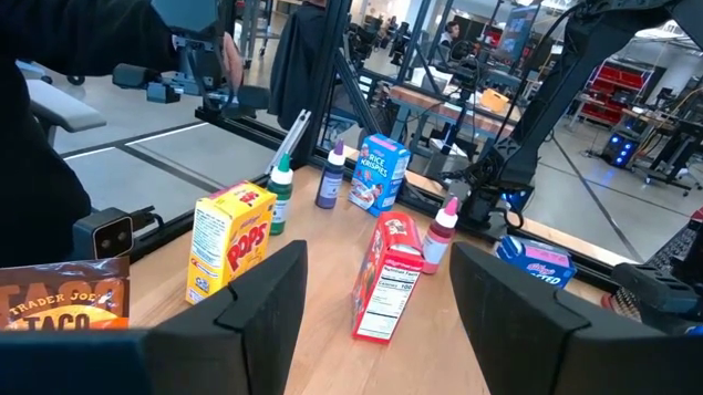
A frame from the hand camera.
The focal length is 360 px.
Which of these two is further from the camera: the spot at <210, 158>, the spot at <503, 156>?
spot at <210, 158>
How far back from the lens is the spot at <581, 45> in centimeters? Digits only.
48.9
distance from camera to the spot at <295, 361> in centimeters? Digits only.
34.4
Could you estimate how far the spot at <249, 187> is from the camera in centimeters? Digits only.
35.6
From where this photo was taken, how far away is the spot at <421, 304> in centimeters? Digits only.
46.4
How far are the spot at <503, 156> and the spot at <421, 304> from each other in centimeters? Digits only.
29.4
